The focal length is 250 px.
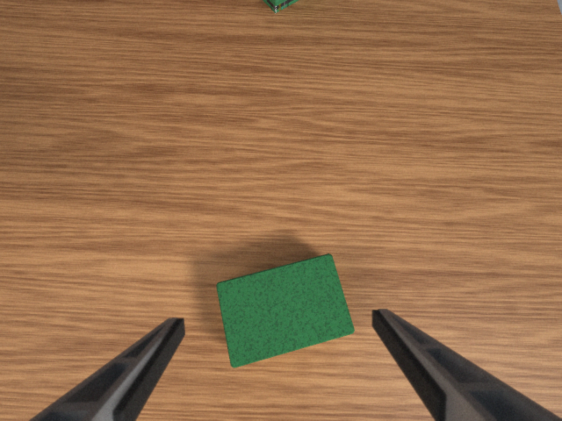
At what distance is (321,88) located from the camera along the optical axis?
270 millimetres

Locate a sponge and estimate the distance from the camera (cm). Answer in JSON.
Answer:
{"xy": [283, 310], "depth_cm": 18.4}

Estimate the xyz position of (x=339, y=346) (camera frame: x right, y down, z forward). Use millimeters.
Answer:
(47, 110, 206)

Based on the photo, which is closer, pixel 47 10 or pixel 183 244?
pixel 183 244

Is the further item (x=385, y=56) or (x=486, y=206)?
(x=385, y=56)

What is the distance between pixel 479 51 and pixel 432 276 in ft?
0.86

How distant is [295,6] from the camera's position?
0.979 feet

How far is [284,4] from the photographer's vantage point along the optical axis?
293 mm

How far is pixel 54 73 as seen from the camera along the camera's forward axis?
0.878 feet

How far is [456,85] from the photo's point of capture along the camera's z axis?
0.899 ft

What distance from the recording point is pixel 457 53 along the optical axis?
28.5 centimetres

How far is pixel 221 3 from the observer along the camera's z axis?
0.976 ft

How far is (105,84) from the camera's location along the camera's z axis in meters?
0.27

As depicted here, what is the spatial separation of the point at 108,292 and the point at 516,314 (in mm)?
345

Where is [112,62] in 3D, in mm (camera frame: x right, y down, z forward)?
(-181, -159, 273)

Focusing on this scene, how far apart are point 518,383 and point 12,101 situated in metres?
0.53

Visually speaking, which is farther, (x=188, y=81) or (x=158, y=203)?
(x=188, y=81)

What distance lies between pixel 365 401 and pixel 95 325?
0.22 m
